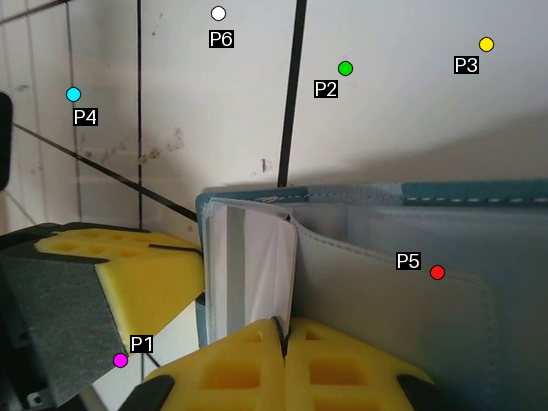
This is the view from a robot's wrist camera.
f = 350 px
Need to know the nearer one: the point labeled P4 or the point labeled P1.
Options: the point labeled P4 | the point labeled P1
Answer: the point labeled P1
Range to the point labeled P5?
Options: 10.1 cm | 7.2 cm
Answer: 7.2 cm
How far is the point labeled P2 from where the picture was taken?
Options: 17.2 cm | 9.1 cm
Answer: 9.1 cm
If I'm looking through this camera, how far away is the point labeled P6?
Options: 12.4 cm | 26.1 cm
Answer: 12.4 cm
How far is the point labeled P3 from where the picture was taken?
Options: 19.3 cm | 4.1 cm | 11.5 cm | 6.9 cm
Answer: 6.9 cm
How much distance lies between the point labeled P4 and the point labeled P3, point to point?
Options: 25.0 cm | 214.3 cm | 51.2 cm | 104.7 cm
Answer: 25.0 cm
